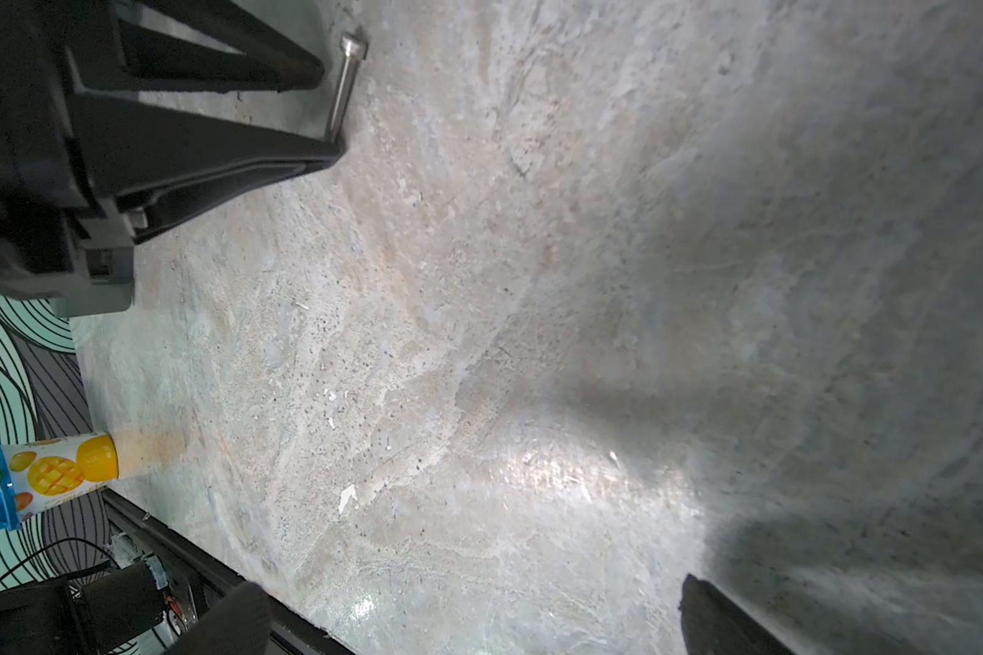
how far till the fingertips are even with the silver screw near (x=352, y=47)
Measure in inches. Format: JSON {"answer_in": 4.5}
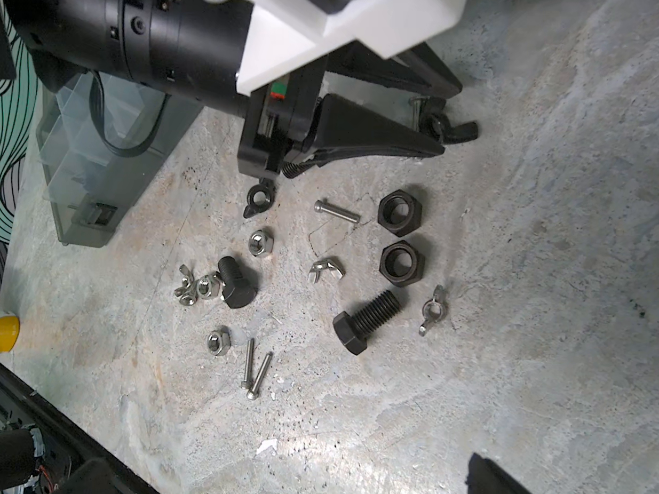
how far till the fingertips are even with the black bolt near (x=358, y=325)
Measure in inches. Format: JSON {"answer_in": 4.9}
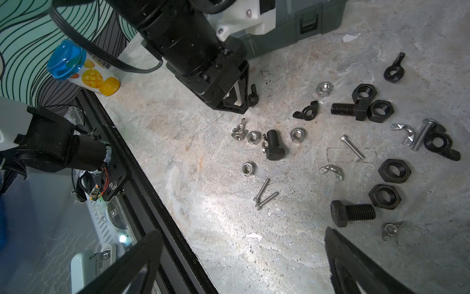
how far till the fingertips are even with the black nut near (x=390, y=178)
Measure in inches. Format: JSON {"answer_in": 3.5}
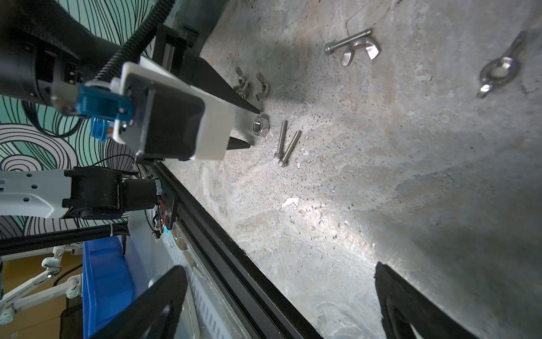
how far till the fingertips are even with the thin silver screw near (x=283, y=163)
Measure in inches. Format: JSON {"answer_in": 4.3}
